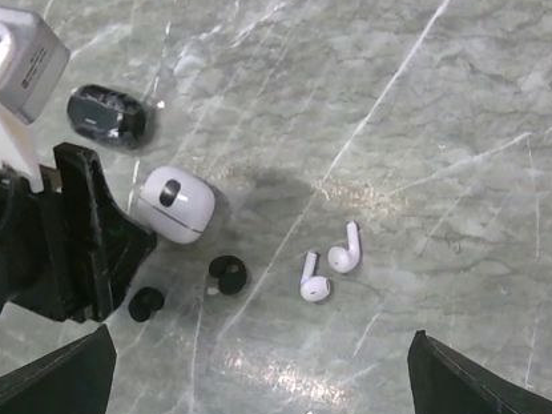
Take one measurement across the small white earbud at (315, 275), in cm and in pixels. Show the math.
Real span ≈ 3.1 cm
Endpoints: (315, 253), (315, 301)
Span in pixels = 301 − 253 = 48 px
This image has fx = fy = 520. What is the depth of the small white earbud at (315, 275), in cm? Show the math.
Distance = focal length × real span ÷ span in pixels = 520 × 3.1 ÷ 48 = 33.6 cm
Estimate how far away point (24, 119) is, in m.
0.222
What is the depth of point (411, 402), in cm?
30.4
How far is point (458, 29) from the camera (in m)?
0.302
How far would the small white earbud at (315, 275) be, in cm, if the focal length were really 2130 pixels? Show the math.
Distance = focal length × real span ÷ span in pixels = 2130 × 3.1 ÷ 48 = 137.6 cm
